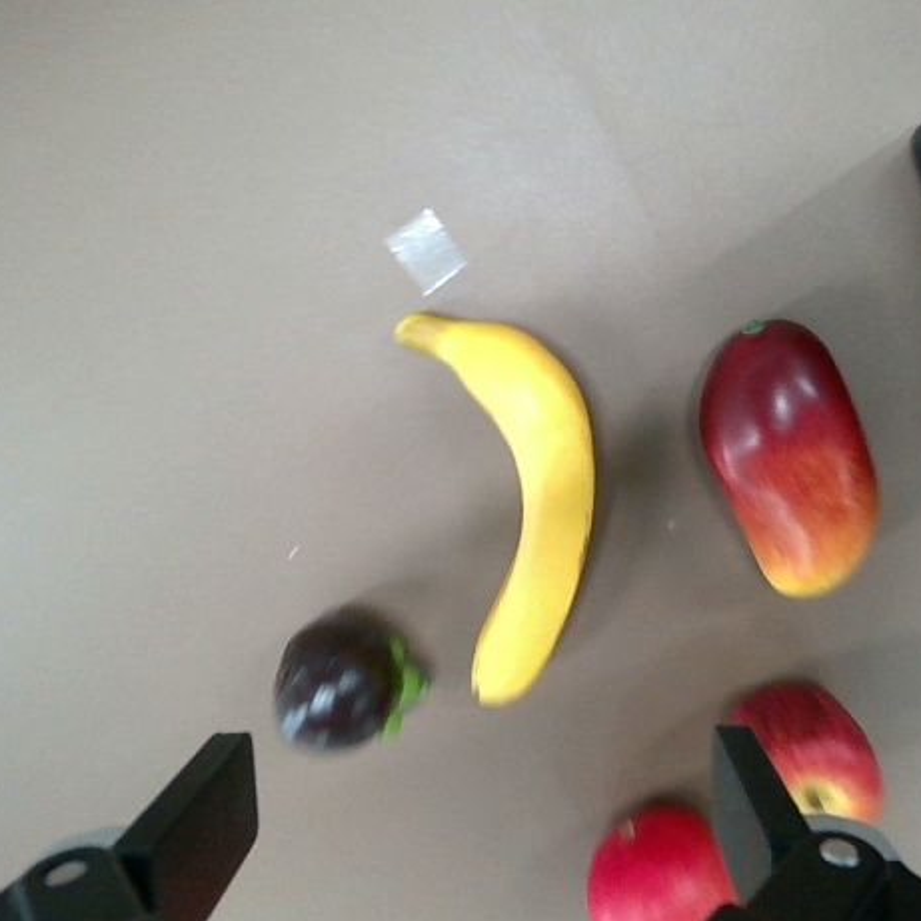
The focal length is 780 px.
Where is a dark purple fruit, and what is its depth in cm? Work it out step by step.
Position in the image: (336, 678)
Edge pixels: (274, 715), (408, 648)
Apparent size = √((408 − 274)² + (715 − 648)²) = 150 px
Physical size ≈ 7.0 cm
Distance = focal length × physical size / apparent size = 780 × 7.0 / 150 = 36.4 cm
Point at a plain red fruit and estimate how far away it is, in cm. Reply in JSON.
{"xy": [662, 870], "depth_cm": 36.9}
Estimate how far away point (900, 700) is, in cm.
39.6
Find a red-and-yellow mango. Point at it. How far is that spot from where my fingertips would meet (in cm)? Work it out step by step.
Where the fingertips would meet: at (489, 746), depth ≈ 16.4 cm
Red-and-yellow mango: at (792, 456), depth ≈ 30.4 cm
Ahead = object depth − fingertip depth = 30.4 − 16.4 = 14.0 cm
Right of the fingertips ≈ 11.0 cm
Down from the fingertips ≈ -6.1 cm
Total distance = √(ahead² + right² + down²) = √(14.0² + 11.0² + (-6.1)²) = 18.8 cm
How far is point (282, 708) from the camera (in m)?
0.358
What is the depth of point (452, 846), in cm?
43.3
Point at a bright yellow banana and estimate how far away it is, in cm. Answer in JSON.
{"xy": [536, 496], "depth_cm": 34.0}
